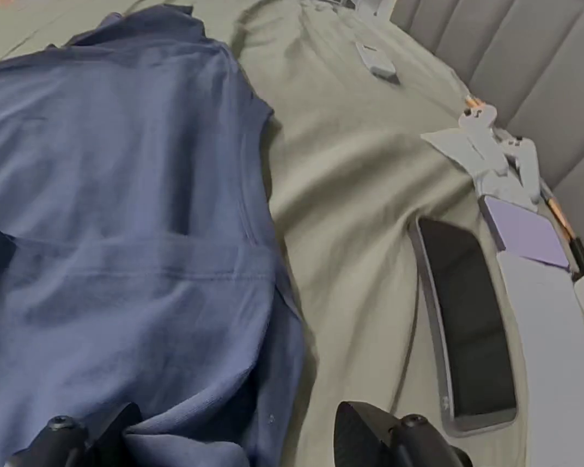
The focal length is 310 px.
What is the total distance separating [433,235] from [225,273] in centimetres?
16.5

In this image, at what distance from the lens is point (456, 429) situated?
0.147m

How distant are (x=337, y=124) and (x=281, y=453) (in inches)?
11.14

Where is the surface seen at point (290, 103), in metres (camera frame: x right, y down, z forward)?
(0.001, -0.134, 0.304)

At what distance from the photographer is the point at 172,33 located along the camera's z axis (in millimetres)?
336

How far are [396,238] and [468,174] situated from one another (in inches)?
7.06

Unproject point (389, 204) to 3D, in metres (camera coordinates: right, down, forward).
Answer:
(0.080, -0.025, 0.246)

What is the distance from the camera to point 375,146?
0.295 m

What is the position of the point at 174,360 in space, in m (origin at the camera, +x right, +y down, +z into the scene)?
(-0.064, 0.070, 0.151)

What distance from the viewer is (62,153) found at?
0.189 metres

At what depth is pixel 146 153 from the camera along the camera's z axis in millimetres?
209

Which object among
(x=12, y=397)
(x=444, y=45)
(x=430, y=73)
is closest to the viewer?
(x=12, y=397)

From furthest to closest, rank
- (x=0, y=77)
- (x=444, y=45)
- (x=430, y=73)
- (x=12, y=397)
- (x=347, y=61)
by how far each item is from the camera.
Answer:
1. (x=444, y=45)
2. (x=430, y=73)
3. (x=347, y=61)
4. (x=0, y=77)
5. (x=12, y=397)

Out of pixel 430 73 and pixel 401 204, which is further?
pixel 430 73

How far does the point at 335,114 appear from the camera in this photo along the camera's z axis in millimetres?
314

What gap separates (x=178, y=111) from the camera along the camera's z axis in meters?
0.234

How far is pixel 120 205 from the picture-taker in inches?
6.89

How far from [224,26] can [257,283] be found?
1.487 ft

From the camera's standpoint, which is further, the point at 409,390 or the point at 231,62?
the point at 231,62

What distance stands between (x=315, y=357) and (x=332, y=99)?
28.7 cm

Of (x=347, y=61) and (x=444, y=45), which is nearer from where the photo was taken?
(x=347, y=61)

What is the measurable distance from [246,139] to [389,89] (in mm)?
291

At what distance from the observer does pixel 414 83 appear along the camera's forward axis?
47.5 centimetres
